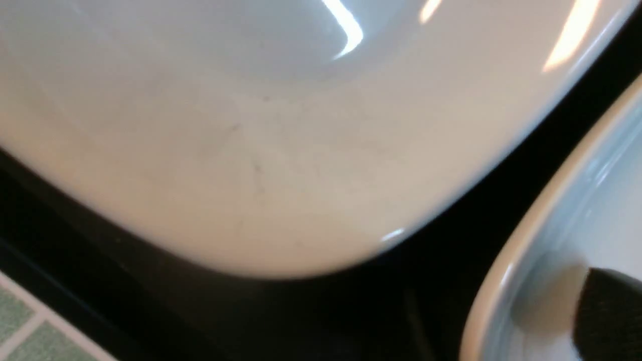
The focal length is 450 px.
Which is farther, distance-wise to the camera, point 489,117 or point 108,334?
point 108,334

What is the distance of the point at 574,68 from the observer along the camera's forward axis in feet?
0.279

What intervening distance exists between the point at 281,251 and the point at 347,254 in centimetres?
1.2

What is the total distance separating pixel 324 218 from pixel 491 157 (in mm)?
33

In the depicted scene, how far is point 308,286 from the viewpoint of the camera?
0.117 metres

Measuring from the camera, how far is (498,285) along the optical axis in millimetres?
101

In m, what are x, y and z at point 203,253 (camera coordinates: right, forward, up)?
(-0.022, 0.079, -0.011)

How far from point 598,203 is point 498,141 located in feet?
0.158

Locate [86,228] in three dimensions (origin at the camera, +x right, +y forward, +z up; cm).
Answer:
(-5.5, 10.3, -0.9)

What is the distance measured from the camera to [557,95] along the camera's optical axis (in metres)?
0.086

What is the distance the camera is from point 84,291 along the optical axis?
10.6 centimetres

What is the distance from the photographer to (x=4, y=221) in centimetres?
10.0

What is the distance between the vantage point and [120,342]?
110mm

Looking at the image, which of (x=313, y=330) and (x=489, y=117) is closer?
(x=489, y=117)

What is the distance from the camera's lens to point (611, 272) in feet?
0.350

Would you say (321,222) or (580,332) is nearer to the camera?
(321,222)

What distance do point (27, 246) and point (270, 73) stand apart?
0.218 feet

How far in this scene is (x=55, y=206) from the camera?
101 millimetres

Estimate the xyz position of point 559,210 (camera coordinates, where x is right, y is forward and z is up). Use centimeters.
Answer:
(5.2, 10.3, -0.5)

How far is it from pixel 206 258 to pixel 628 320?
0.083m
